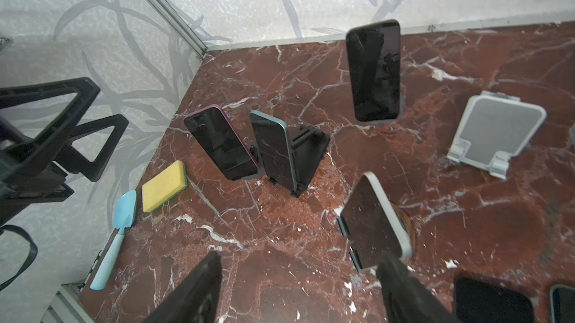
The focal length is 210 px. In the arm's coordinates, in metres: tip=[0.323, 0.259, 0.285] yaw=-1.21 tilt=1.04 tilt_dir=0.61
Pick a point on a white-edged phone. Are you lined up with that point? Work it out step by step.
White-edged phone: at (375, 224)
Spot straight below the gripper: (362, 265)
Offset right in the picture ≈ 0.030 m
Offset up in the picture ≈ 0.030 m
Picture right, in the arm's axes = (cos(yaw), sin(yaw)) = (cos(-1.21), sin(-1.21)) = (0.353, -0.936)
Picture up, in the arm's axes = (-sin(yaw), cos(yaw)) = (0.936, 0.353)
Move = offset right × picture right + offset up × picture up = 0.030 × (0.353, -0.936) + 0.030 × (0.936, 0.353) = (0.039, -0.017) m
New position = tip + move = (0.323, 0.259) + (0.039, -0.017) = (0.362, 0.242) m
Length of the move = √(0.039² + (-0.017)²) = 0.043 m
Lined up (within 0.02 m)? 0.043 ≥ 0.02, so no
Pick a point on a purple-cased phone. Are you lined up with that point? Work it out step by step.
Purple-cased phone: at (221, 141)
Spot straight below the gripper: (362, 265)
Offset right in the picture ≈ -0.202 m
Offset up in the picture ≈ 0.179 m
Picture right, in the arm's axes = (cos(yaw), sin(yaw)) = (cos(-1.21), sin(-1.21)) = (0.353, -0.936)
Picture up, in the arm's axes = (-sin(yaw), cos(yaw)) = (0.936, 0.353)
Move = offset right × picture right + offset up × picture up = -0.202 × (0.353, -0.936) + 0.179 × (0.936, 0.353) = (0.096, 0.252) m
New position = tip + move = (0.323, 0.259) + (0.096, 0.252) = (0.419, 0.511) m
Length of the move = √(0.096² + 0.252²) = 0.270 m
Lined up (within 0.02 m)? 0.270 ≥ 0.02, so no
